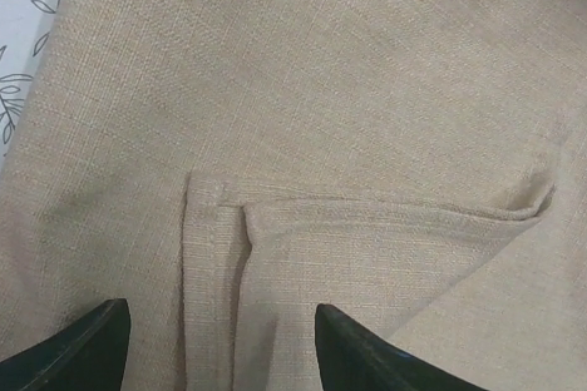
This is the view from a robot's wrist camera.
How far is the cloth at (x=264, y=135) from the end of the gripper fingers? 2.5 inches.
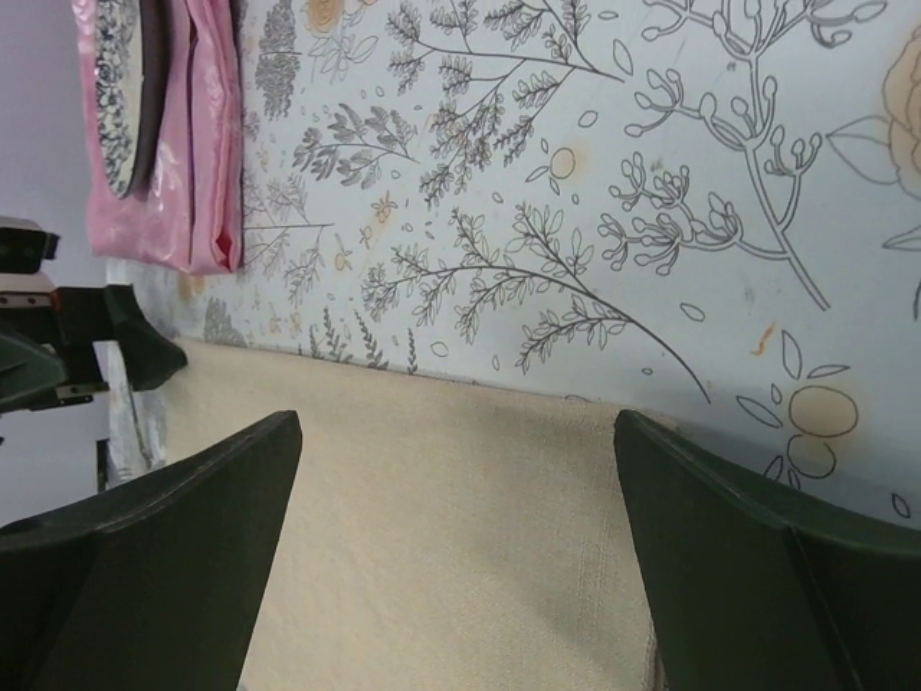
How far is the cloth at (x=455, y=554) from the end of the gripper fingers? 3.4 inches.
